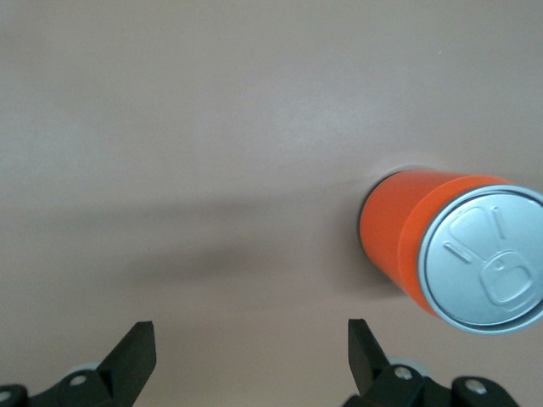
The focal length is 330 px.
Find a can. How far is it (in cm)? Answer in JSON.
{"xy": [456, 237], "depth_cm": 34.5}
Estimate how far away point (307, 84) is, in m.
0.515
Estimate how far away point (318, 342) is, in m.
0.575
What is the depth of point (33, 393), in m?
0.580
